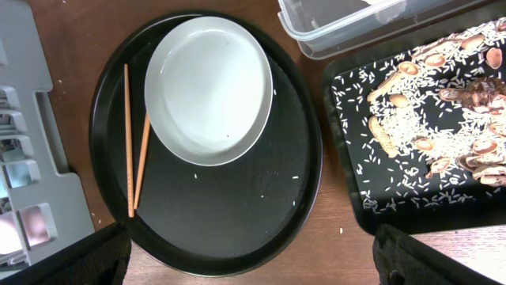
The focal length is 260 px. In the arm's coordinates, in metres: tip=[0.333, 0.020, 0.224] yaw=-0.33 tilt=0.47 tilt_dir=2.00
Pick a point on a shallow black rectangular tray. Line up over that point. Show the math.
Shallow black rectangular tray: at (482, 213)
Where the gripper would land: (313, 156)
Gap right in the picture: about 0.161 m
Gap up in the picture: about -0.046 m
Picture right, in the arm's axes = (cos(yaw), sin(yaw)) = (cos(-0.33), sin(-0.33)) = (0.946, -0.324)
Picture up, in the arm's axes = (-sin(yaw), cos(yaw)) = (0.324, 0.946)
Move = gap right * picture right + gap up * picture up = 0.161 * (0.946, -0.324) + (-0.046) * (0.324, 0.946) = (0.137, -0.096) m
New position = tip + move = (0.333, 0.020) + (0.137, -0.096) = (0.470, -0.076) m
Length of the move = sqrt(0.137^2 + (-0.096)^2) = 0.167 m
Lined up already (within 0.02 m)? 0.167 >= 0.02, so no
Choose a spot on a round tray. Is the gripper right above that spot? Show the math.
Round tray: at (220, 218)
Where the gripper would land: (313, 156)
Gap right in the picture: about -0.128 m
Gap up in the picture: about -0.098 m
Picture right, in the arm's axes = (cos(yaw), sin(yaw)) = (cos(-0.33), sin(-0.33)) = (0.946, -0.324)
Picture up, in the arm's axes = (-sin(yaw), cos(yaw)) = (0.324, 0.946)
Move = gap right * picture right + gap up * picture up = -0.128 * (0.946, -0.324) + (-0.098) * (0.324, 0.946) = (-0.153, -0.051) m
New position = tip + move = (0.333, 0.020) + (-0.153, -0.051) = (0.180, -0.031) m
Length of the move = sqrt((-0.153)^2 + (-0.051)^2) = 0.161 m
Lined up (within 0.02 m)? 0.161 >= 0.02, so no
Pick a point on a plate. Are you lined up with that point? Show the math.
Plate: at (208, 86)
Where the gripper would land: (313, 156)
Gap right in the picture: about -0.142 m
Gap up in the picture: about 0.085 m
Picture right, in the arm's axes = (cos(yaw), sin(yaw)) = (cos(-0.33), sin(-0.33)) = (0.946, -0.324)
Picture up, in the arm's axes = (-sin(yaw), cos(yaw)) = (0.324, 0.946)
Move = gap right * picture right + gap up * picture up = -0.142 * (0.946, -0.324) + 0.085 * (0.324, 0.946) = (-0.107, 0.126) m
New position = tip + move = (0.333, 0.020) + (-0.107, 0.126) = (0.226, 0.146) m
Length of the move = sqrt((-0.107)^2 + 0.126^2) = 0.165 m
Lined up (within 0.02 m)? 0.165 >= 0.02, so no
